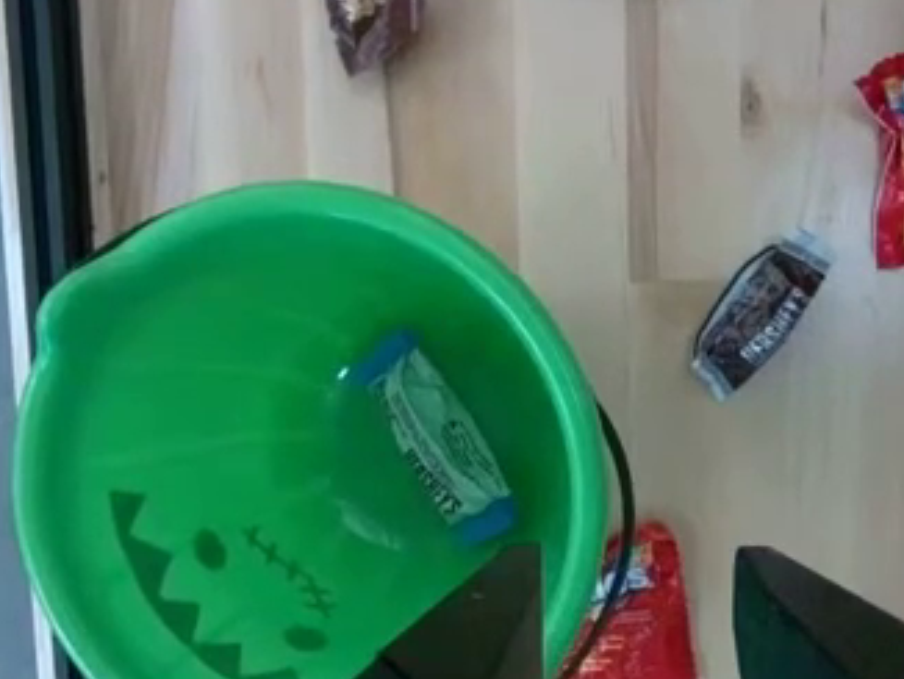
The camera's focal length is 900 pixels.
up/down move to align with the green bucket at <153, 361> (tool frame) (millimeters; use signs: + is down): 21
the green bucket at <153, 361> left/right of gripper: left
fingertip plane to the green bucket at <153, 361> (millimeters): 173
